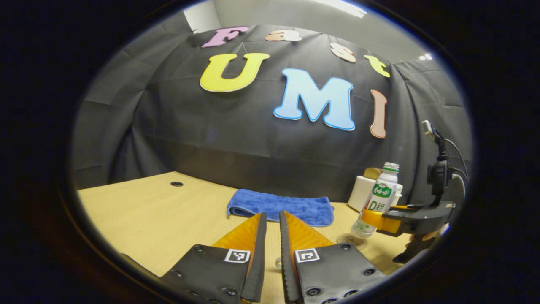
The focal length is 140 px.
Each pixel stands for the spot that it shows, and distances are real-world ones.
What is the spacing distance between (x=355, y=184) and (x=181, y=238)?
681 millimetres

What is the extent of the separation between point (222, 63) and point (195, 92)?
227mm

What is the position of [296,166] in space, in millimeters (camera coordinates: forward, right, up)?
(578, 100, -54)

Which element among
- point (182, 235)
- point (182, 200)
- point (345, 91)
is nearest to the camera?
point (182, 235)

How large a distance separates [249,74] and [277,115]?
10.89 inches

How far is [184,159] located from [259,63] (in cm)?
66.8

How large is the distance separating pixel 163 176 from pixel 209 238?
0.490 meters

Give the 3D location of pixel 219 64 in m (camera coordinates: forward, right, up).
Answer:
(0.527, -0.285, 0.548)

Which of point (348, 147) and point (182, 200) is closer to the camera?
point (182, 200)

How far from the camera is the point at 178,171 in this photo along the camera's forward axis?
59.9cm

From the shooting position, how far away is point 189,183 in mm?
521

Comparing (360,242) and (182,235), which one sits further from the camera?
(360,242)

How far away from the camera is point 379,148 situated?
1.875ft

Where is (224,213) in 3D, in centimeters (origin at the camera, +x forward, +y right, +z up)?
(35.9, -14.6, -19.8)

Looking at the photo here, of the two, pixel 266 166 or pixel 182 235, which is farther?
pixel 266 166

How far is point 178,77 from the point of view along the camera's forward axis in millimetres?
505

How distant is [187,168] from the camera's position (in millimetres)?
594

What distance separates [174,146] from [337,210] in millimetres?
847

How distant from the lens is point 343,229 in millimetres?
320

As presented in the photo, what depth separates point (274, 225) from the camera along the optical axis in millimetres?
342

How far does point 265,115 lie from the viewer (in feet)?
1.869

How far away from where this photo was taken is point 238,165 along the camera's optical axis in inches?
22.91

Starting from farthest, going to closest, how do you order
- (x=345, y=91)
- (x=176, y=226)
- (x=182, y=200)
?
(x=345, y=91) → (x=182, y=200) → (x=176, y=226)
